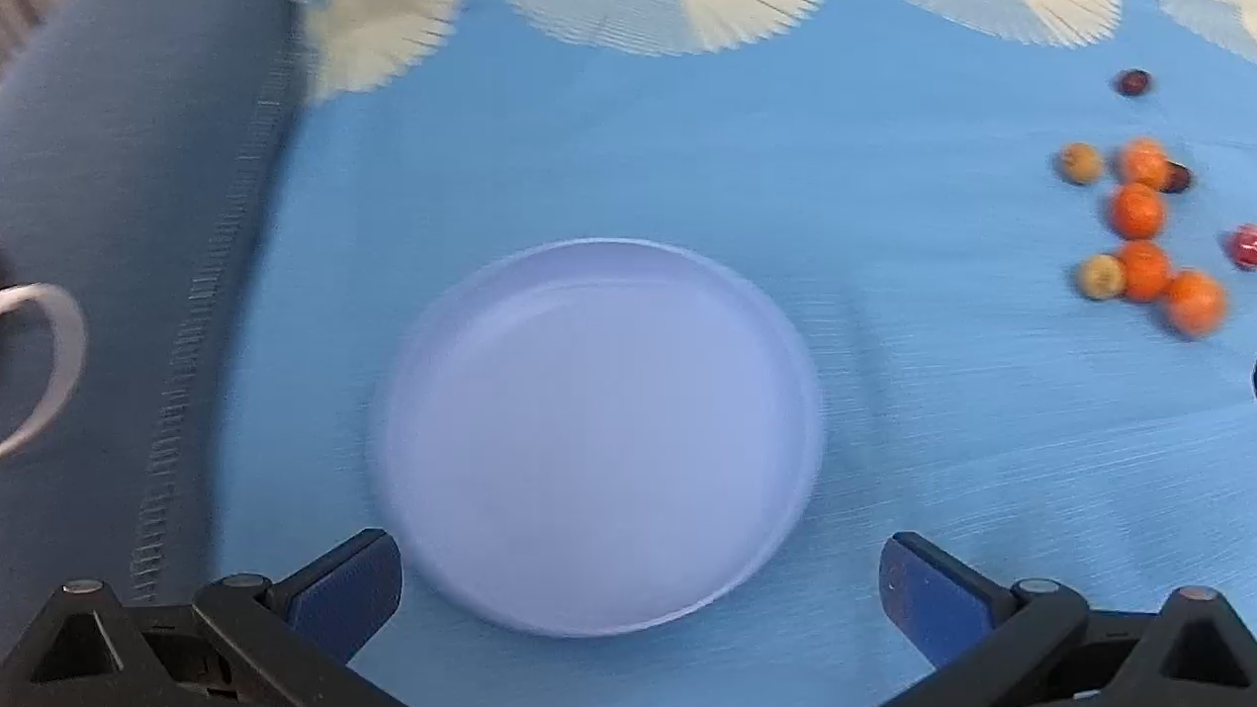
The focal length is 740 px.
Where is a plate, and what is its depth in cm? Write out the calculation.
Pixel: (602, 437)
Edges: (369, 438), (825, 438)
Size in pixels = 825 − 369 = 456 px
Physical size ≈ 21.1 cm
Distance from the camera = focal length × physical size / size in pixels = 740 × 21.1 / 456 = 34.2 cm
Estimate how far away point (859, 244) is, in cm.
40.8
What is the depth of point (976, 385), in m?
0.356
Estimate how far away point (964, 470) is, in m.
0.333
